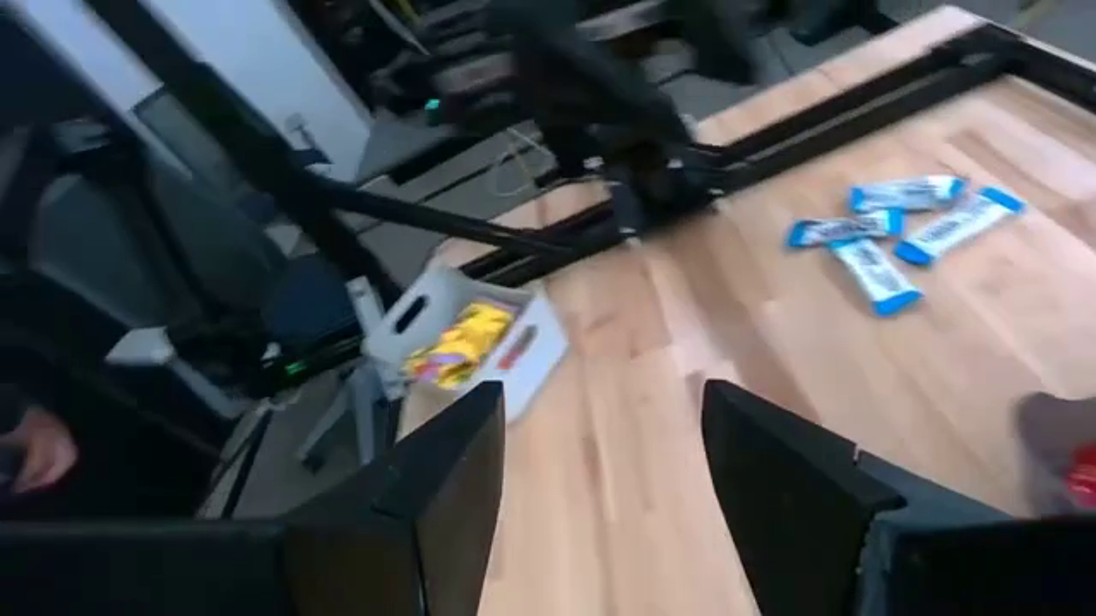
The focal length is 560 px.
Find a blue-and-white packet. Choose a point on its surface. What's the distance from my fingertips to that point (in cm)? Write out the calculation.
Where the fingertips would meet: at (612, 402), depth ~ 10.9 cm
Blue-and-white packet: at (990, 206), depth ~ 45.8 cm
Ahead = object depth - fingertip depth = 45.8 - 10.9 = 34.9 cm
Right of the fingertips ~ 34.9 cm
Down from the fingertips ~ -10.3 cm
Straight-line distance = sqrt(ahead**2 + right**2 + down**2) = sqrt(34.9**2 + 34.9**2 + (-10.3)**2) = 50.4 cm
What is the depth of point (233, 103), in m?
0.533
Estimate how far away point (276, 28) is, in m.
3.000
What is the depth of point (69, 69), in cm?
190.4
